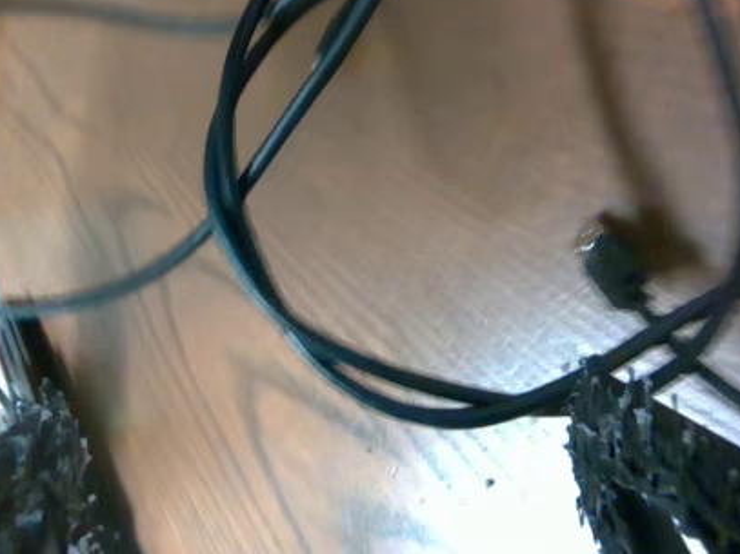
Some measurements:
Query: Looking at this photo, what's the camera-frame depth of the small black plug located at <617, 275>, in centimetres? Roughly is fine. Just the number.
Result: 17
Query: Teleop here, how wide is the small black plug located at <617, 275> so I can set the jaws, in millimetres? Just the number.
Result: 15
